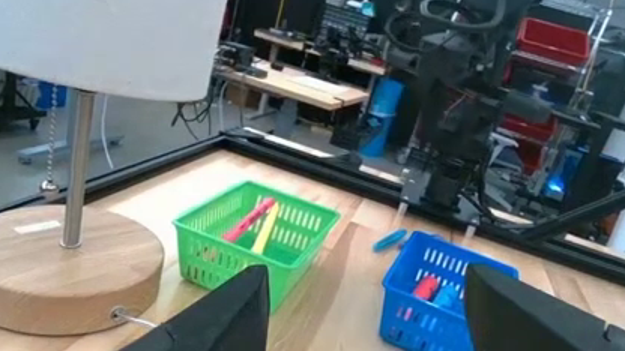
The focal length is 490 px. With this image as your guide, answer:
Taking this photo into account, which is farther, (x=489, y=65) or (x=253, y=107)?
(x=253, y=107)

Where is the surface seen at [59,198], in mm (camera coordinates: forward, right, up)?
(477, -245, -23)

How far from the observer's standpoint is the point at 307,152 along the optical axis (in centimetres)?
87.4

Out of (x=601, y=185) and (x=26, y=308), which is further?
(x=601, y=185)

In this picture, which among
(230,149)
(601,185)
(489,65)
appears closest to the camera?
(489,65)

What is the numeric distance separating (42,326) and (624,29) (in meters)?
4.829

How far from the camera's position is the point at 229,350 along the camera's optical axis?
7.4 cm

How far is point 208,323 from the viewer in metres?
0.074

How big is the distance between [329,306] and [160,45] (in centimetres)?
27.4

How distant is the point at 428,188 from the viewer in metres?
0.759

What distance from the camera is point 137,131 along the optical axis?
3.481 metres

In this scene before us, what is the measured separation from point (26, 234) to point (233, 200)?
0.197 meters

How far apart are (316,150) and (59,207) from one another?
53.6 centimetres

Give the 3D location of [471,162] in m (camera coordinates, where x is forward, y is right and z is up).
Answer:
(0.723, 0.237, 0.018)

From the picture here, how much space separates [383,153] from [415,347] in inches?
174.00

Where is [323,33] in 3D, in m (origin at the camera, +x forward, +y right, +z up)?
(5.292, 0.127, 1.506)

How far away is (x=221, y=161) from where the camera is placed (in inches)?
29.72

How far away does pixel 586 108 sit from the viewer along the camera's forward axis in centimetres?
380.9

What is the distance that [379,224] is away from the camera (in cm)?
68.0

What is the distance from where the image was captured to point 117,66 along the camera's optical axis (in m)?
0.282

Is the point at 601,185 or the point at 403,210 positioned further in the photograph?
the point at 601,185

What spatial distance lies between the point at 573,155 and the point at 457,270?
12.180 feet

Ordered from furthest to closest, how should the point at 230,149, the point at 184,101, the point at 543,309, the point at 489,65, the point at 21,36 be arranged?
1. the point at 230,149
2. the point at 489,65
3. the point at 184,101
4. the point at 21,36
5. the point at 543,309
